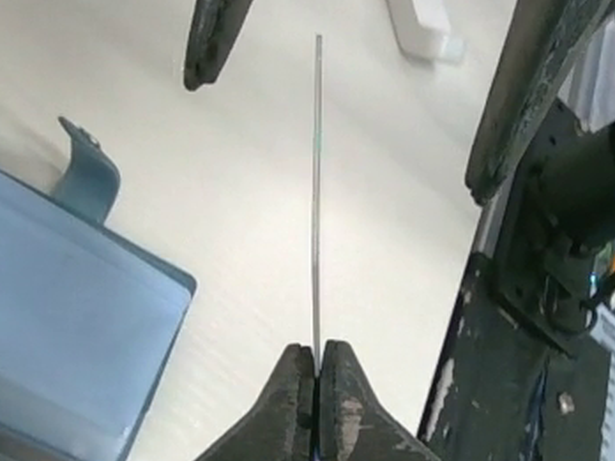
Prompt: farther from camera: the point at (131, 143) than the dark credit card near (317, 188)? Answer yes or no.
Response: no

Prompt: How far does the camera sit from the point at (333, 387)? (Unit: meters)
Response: 0.111 m

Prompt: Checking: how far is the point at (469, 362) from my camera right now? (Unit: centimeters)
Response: 37.9 cm

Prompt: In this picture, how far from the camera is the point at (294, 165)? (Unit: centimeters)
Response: 36.7 cm

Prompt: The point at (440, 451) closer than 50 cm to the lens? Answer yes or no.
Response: yes

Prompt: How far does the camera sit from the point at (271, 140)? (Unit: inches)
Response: 14.3 in

